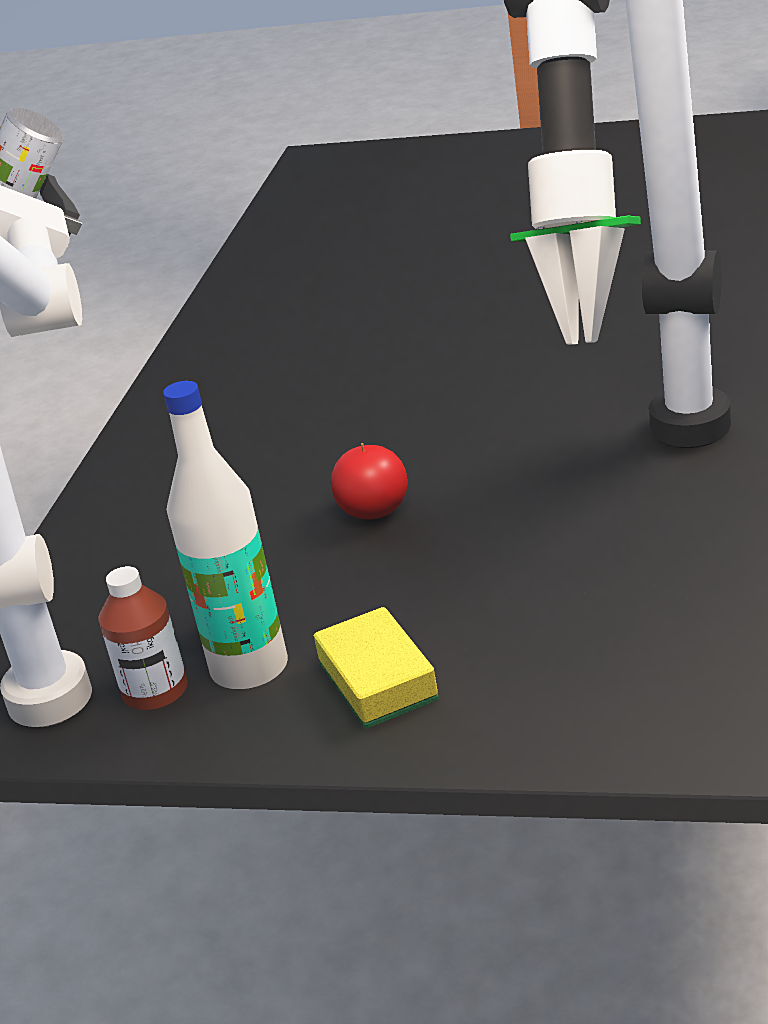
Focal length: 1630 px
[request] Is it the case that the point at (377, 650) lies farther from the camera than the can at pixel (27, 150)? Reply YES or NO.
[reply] NO
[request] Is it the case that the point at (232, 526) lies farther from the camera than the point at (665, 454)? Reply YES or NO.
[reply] NO
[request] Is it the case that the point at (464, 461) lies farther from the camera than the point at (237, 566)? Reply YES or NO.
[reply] YES
